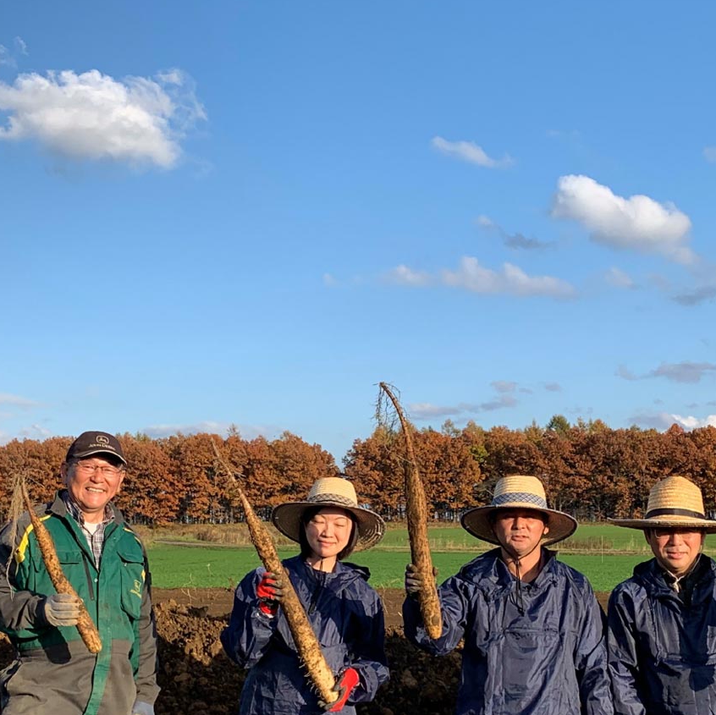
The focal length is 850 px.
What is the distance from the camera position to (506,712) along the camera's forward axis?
364cm

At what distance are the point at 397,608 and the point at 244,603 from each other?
903cm

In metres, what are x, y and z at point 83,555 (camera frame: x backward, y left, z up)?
(-4.27, 1.38, -1.00)

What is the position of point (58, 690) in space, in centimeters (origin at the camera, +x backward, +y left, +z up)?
(-413, 146, -163)

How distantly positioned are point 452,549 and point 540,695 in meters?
23.4

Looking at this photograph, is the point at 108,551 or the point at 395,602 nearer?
the point at 108,551

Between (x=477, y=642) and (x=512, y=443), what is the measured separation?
46576 mm

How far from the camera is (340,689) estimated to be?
381 centimetres

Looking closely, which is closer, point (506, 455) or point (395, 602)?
point (395, 602)

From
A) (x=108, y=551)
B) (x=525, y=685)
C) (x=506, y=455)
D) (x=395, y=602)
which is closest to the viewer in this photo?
(x=525, y=685)

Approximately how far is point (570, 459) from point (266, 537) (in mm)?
40776

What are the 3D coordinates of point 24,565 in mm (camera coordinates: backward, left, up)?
(-4175, 1629, -1025)

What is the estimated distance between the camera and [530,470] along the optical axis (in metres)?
43.2

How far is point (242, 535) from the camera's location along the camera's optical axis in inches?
1338

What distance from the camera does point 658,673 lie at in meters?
3.75

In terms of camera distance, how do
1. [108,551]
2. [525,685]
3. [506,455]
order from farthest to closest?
1. [506,455]
2. [108,551]
3. [525,685]

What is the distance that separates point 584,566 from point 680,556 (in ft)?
59.2

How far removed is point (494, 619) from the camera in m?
3.81

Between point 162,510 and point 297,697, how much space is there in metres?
43.4

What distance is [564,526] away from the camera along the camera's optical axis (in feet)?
14.2

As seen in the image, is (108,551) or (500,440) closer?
(108,551)

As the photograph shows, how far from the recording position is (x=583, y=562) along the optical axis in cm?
2225

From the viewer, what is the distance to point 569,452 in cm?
4298
